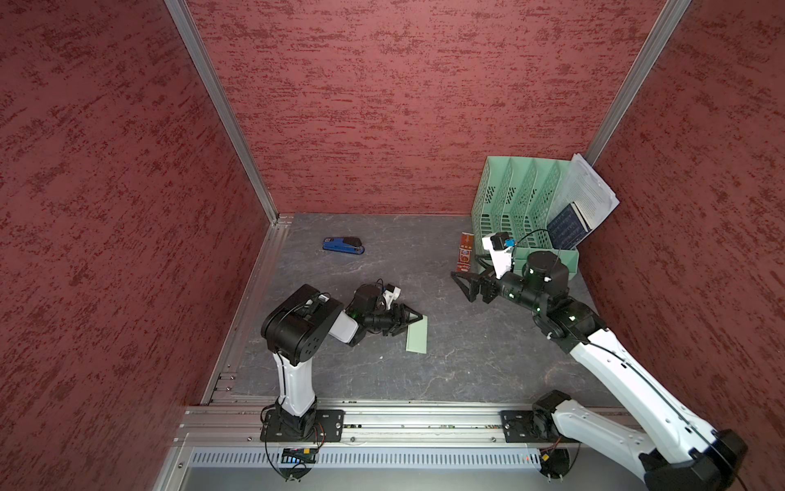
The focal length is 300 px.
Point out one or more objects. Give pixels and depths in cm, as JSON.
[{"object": "blue black stapler", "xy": [342, 244], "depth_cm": 108.3}, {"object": "white printed paper sheets", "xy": [583, 185], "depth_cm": 97.0}, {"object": "dark blue booklet", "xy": [566, 228], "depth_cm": 101.7}]
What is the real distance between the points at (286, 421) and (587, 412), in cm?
63.3
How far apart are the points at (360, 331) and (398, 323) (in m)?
0.12
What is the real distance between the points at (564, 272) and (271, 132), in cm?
95.5
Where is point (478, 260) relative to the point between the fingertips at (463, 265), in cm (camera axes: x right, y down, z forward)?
4.3, -1.1, 2.1
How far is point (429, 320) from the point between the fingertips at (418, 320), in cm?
5.0
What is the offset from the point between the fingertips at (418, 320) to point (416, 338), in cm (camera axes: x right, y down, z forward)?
-0.5, 4.9, -2.4
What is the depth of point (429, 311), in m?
0.96
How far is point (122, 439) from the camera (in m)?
0.59
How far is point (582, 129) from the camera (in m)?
0.98
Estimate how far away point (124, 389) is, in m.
0.60
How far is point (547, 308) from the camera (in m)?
0.54
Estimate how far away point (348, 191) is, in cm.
118.0
